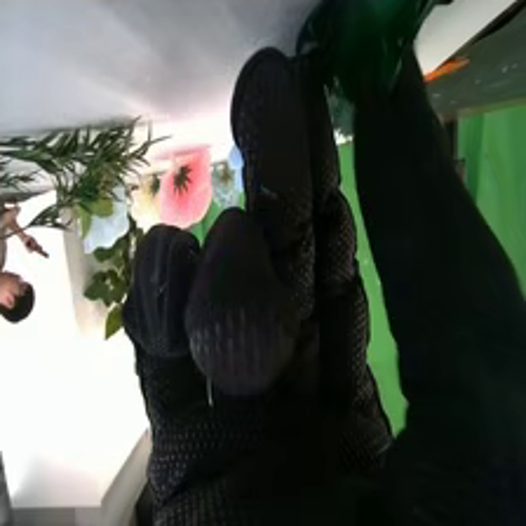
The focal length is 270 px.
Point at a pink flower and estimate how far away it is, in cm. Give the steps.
Pixel: (184, 193)
Edge pixels: (160, 187), (210, 187)
Size in the image = 210 - 160 = 50 px
Physical size: about 4.2 cm
Distance from the camera = focal length * physical size / size in the image = 270 * 4.2 / 50 = 22.7 cm
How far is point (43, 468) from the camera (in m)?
2.637
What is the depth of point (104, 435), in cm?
267.7
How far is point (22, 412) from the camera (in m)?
2.601
